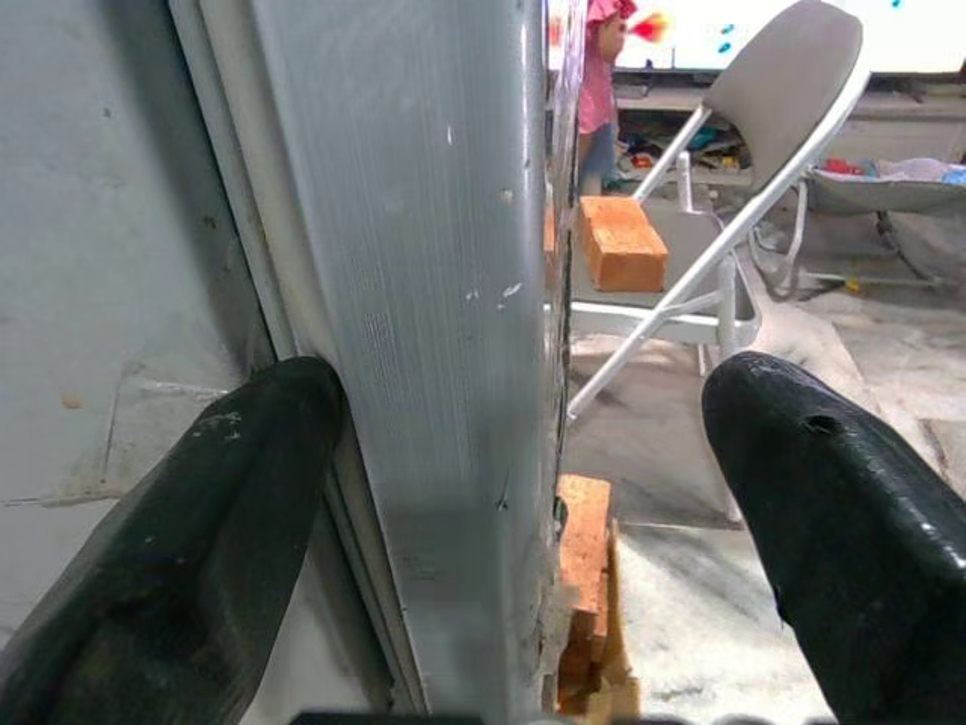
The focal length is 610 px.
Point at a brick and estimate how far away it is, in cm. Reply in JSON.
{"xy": [625, 252], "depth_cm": 86.4}
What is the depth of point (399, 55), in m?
0.068
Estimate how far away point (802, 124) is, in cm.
72.0
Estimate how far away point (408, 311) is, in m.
0.086
